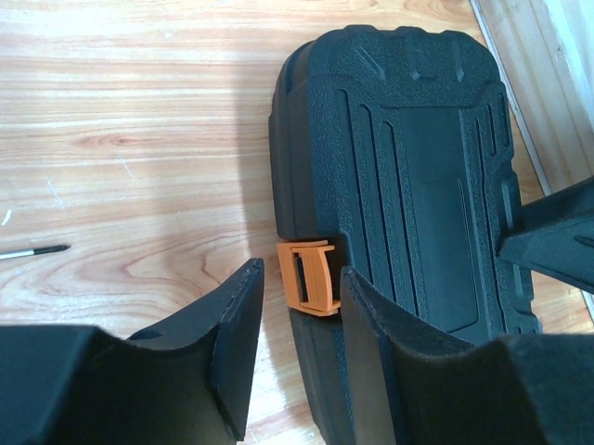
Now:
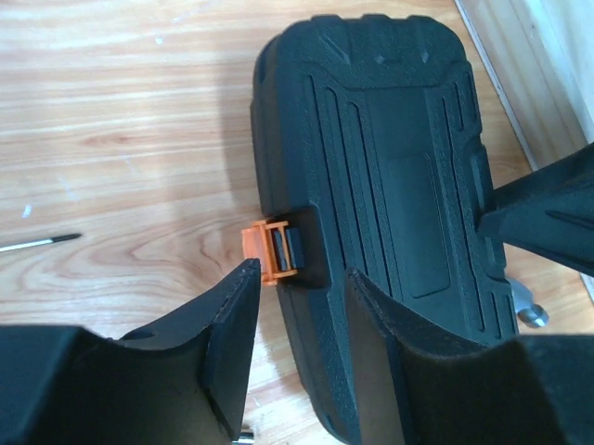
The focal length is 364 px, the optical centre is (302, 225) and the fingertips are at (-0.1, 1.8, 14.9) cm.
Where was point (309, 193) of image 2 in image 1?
[340, 220]
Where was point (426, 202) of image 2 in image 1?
[457, 231]
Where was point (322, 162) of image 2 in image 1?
[354, 186]
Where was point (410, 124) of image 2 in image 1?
[444, 147]
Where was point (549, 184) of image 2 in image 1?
[581, 210]
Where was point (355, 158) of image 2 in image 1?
[387, 181]
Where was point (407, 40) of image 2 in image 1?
[444, 57]
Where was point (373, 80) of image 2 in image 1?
[408, 98]
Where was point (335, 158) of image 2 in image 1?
[367, 182]
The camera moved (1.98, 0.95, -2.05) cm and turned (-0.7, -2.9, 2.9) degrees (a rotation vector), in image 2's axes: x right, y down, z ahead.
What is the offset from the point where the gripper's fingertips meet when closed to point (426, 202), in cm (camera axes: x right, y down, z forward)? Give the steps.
In image 1: (457, 231)
Lens distortion: small
Corrected for the turn = (457, 231) rotated by (0.7, 2.9, -2.9) degrees = (479, 218)
Disparity in x = 479 - 426 = 53 px
Pixels from centre = 479 - 302 = 177 px
Depth = (focal length * move right - pixels from centre * move ahead) / disparity = (364 * 1.98 - 177 * (-2.05)) / 53 = (720.72 - (-362.85)) / 53 = 1083.57 / 53 = 20.4 cm
Right of the camera = (x - centre x) * depth / focal length = (426 - 302) * 20.4 / 364 = 6.9 cm
Down from the camera = (y - centre y) * depth / focal length = (202 - 225) * 20.4 / 364 = -1.3 cm
Offset = (right, down, depth) - fingertips = (6.9, -1.3, 20.4) - (-0.1, 1.8, 14.9) = (7.0, -3.1, 5.5) cm
Between the fingers? no
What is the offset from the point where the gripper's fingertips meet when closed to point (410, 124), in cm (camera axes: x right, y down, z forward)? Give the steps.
In image 1: (444, 147)
Lens distortion: small
Corrected for the turn = (444, 147) rotated by (0.7, 2.9, -2.9) degrees = (462, 133)
Disparity in x = 462 - 410 = 52 px
Pixels from centre = 462 - 302 = 160 px
Depth = (focal length * move right - pixels from centre * move ahead) / disparity = (364 * 1.98 - 160 * (-2.05)) / 52 = (720.72 - (-328)) / 52 = 1048.72 / 52 = 20.2 cm
Right of the camera = (x - centre x) * depth / focal length = (410 - 302) * 20.2 / 364 = 6.0 cm
Down from the camera = (y - centre y) * depth / focal length = (124 - 225) * 20.2 / 364 = -5.6 cm
Offset = (right, down, depth) - fingertips = (6.0, -5.6, 20.2) - (-0.1, 1.8, 14.9) = (6.1, -7.4, 5.3) cm
Between the fingers? no
